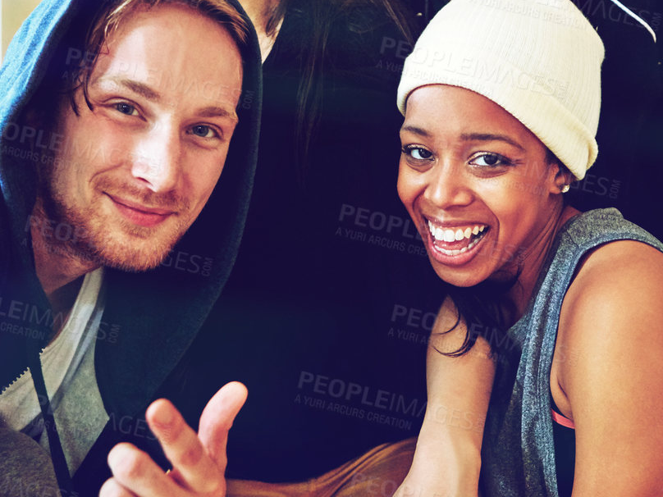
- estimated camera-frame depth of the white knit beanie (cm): 72
